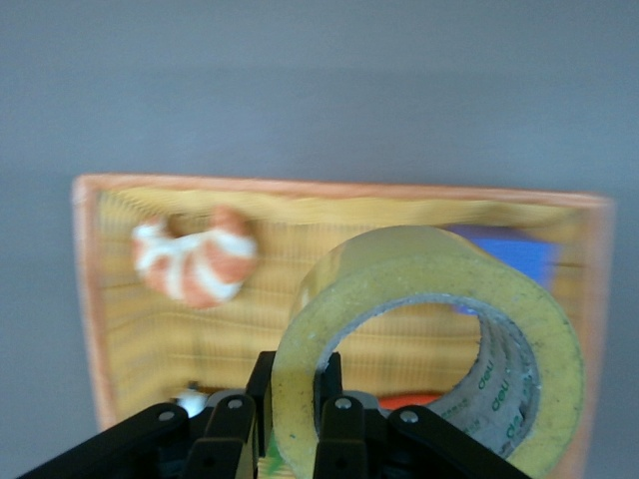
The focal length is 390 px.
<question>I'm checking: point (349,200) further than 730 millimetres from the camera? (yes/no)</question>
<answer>no</answer>
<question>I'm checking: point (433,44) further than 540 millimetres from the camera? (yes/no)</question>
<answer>no</answer>
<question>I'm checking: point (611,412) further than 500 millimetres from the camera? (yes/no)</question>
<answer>no</answer>
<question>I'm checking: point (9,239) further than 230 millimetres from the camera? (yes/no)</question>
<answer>yes</answer>
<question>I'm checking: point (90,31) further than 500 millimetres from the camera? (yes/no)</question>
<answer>no</answer>
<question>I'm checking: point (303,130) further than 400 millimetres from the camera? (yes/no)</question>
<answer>no</answer>
